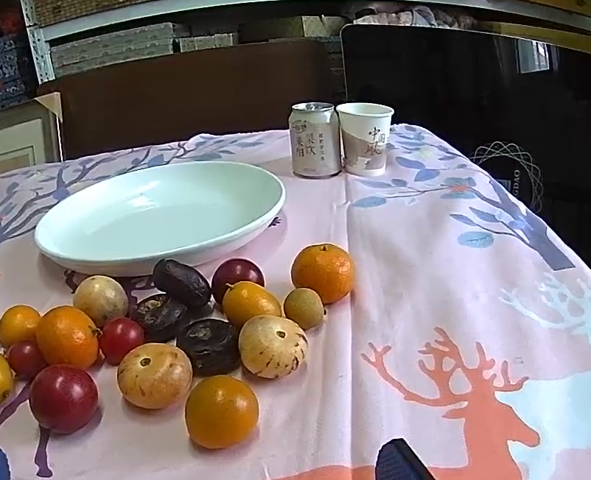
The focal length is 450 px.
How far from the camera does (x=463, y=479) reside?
7.67 inches

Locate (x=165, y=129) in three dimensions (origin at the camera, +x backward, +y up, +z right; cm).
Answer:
(-130.5, 34.1, -37.6)

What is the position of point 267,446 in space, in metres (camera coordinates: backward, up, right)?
(-0.217, -0.106, -0.012)

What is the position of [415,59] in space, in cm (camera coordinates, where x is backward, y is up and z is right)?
(-119.1, 51.5, 35.6)

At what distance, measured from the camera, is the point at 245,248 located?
0.420 metres

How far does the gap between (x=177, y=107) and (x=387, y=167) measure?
2.909 ft

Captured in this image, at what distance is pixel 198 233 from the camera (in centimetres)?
44.3

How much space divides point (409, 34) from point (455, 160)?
2.412 feet

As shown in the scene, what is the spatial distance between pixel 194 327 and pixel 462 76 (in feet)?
3.968

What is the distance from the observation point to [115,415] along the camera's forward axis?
23.8 centimetres

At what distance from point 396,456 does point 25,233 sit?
52.2 cm

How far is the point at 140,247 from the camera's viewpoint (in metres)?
0.419

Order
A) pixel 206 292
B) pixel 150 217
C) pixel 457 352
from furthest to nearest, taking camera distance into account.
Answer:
pixel 150 217
pixel 206 292
pixel 457 352

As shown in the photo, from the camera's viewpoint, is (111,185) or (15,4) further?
(15,4)

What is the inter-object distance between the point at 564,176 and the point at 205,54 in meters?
1.173

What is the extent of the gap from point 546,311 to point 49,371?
1.142 ft

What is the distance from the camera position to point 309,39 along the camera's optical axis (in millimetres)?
1256

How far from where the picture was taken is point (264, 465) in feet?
0.675

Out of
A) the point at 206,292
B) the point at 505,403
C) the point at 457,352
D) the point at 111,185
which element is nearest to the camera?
the point at 505,403

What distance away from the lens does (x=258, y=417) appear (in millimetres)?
221

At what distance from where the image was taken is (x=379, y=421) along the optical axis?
23.1cm

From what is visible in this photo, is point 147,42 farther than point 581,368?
Yes

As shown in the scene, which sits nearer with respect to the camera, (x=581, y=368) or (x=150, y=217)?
(x=581, y=368)
